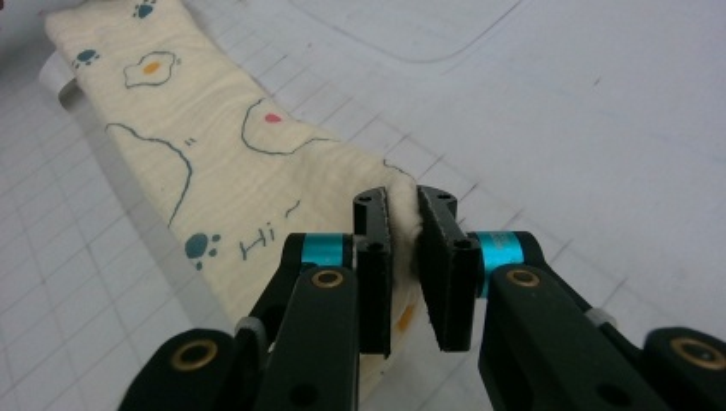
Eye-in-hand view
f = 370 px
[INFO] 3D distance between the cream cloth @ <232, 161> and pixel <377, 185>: 0.096 m
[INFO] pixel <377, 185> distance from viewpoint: 0.117 m
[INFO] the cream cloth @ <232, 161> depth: 0.182 m
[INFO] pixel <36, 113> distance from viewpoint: 0.246 m
